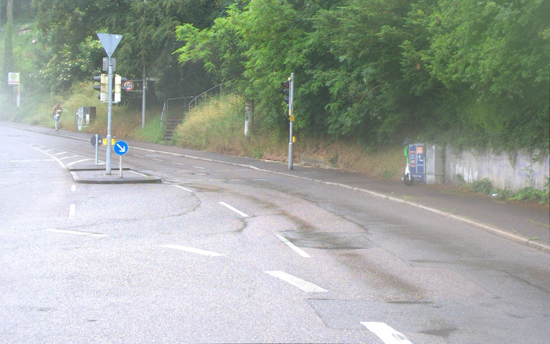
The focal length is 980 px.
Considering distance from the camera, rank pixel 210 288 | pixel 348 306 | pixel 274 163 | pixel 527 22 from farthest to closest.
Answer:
pixel 274 163 > pixel 527 22 > pixel 210 288 > pixel 348 306

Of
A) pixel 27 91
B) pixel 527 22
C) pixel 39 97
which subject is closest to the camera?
pixel 527 22

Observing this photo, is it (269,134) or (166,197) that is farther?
(269,134)

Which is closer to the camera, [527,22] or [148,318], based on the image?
[148,318]

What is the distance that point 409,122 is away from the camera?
100 ft

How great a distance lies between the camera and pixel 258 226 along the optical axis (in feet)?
55.3

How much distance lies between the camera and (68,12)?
52410 mm

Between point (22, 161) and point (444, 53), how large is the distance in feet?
60.8

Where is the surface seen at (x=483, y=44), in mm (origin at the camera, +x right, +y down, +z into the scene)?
(4412, -2580, 20638)

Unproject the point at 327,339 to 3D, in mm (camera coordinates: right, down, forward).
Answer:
(431, 1339, 7744)

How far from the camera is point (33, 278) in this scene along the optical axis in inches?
437

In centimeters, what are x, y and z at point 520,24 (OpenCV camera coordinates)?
(497, -287, 1968)

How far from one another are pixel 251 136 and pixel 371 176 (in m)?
11.8

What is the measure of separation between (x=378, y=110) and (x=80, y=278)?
2205cm

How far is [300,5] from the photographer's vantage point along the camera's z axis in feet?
114

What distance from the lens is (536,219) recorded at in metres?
17.6

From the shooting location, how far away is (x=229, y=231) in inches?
635

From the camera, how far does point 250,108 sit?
4204 centimetres

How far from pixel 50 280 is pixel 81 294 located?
91 centimetres

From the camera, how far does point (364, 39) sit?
1036 inches

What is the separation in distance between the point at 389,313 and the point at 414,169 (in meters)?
19.8

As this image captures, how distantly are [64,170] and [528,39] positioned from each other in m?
17.7
